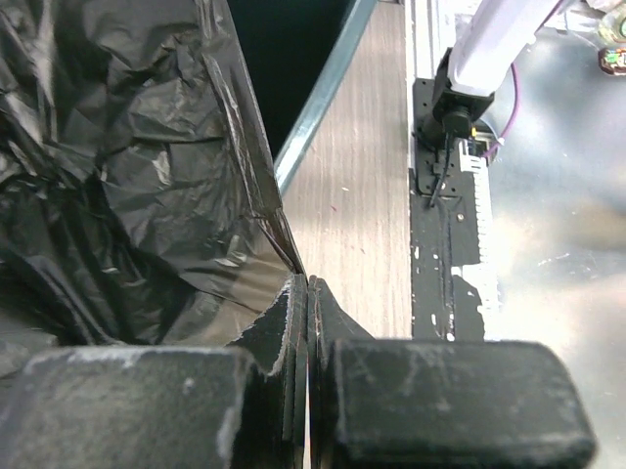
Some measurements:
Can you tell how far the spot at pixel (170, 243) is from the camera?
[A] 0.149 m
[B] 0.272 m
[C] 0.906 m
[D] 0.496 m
[B] 0.272 m
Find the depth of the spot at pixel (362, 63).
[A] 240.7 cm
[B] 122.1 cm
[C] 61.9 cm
[C] 61.9 cm
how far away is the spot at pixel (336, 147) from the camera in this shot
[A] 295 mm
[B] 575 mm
[B] 575 mm
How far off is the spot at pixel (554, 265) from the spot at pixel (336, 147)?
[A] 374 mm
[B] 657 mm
[A] 374 mm
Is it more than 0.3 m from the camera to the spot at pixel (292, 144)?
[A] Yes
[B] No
[B] No
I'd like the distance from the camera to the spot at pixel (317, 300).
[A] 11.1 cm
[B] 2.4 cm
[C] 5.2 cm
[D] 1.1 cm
[A] 11.1 cm
